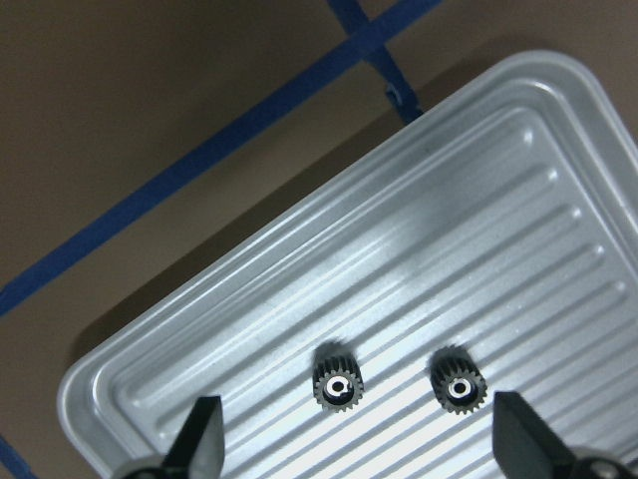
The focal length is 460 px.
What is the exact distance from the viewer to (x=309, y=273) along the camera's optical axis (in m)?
0.20

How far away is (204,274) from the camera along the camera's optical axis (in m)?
0.19

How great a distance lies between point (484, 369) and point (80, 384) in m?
0.18

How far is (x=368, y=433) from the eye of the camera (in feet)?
0.69

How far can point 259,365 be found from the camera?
0.671ft

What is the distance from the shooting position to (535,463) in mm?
117

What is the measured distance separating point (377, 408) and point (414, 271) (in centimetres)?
6.5

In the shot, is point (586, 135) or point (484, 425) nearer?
point (586, 135)

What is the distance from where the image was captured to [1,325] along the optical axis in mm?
205

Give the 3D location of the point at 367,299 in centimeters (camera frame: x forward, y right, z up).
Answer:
(19.9, 2.0, -2.6)

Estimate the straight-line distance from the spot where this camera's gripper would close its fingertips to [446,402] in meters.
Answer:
0.06

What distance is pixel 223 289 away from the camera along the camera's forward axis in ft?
0.65

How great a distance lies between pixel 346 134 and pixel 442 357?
0.10m

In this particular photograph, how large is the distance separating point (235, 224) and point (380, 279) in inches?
2.58

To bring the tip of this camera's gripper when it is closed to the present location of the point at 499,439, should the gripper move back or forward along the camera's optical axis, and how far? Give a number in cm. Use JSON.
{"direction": "back", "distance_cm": 1.9}

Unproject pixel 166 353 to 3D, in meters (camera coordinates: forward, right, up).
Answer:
(0.204, -0.068, -0.050)

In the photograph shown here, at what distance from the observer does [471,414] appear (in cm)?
20.8

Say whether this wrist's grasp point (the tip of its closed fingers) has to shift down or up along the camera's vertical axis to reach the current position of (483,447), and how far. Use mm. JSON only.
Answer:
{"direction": "down", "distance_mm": 37}

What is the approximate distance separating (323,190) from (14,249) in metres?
0.14

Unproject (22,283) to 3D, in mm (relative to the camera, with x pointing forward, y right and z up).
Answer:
(201, -130, -19)

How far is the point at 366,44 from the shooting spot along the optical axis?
0.18 m

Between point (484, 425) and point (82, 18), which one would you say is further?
point (484, 425)

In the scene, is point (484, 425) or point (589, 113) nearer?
point (589, 113)

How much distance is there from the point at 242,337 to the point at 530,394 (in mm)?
130

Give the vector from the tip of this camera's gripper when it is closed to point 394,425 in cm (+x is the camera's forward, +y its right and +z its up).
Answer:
(4.9, 2.1, -2.6)
